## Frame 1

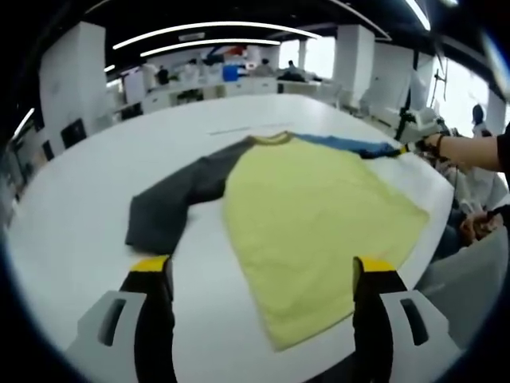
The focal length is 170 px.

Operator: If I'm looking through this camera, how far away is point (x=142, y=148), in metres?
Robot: 0.45
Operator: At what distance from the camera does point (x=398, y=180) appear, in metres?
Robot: 0.33
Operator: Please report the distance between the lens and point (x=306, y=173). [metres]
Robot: 0.33
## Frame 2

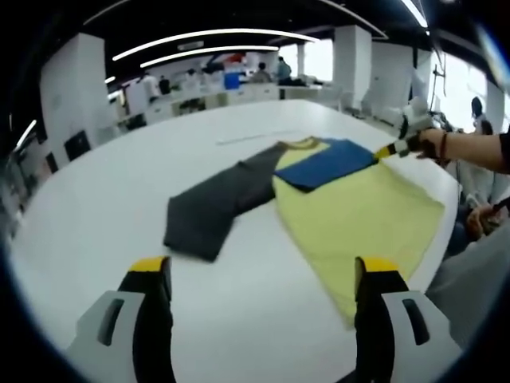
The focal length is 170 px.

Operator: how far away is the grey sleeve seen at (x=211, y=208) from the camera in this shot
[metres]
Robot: 0.28
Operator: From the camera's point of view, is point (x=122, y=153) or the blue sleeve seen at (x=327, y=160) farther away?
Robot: point (x=122, y=153)
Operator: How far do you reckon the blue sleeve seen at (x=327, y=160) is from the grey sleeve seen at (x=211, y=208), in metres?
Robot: 0.29
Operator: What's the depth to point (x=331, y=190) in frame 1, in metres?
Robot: 0.29
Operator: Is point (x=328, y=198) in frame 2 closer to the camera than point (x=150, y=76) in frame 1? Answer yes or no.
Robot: Yes.
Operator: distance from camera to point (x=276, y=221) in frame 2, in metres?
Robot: 0.26
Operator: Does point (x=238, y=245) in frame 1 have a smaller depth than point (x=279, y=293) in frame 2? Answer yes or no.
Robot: No.
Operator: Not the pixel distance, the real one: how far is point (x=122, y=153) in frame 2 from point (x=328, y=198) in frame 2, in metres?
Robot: 0.81
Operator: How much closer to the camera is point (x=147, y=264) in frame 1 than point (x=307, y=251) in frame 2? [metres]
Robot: 0.13
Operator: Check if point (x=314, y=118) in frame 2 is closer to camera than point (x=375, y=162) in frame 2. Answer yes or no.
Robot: No.
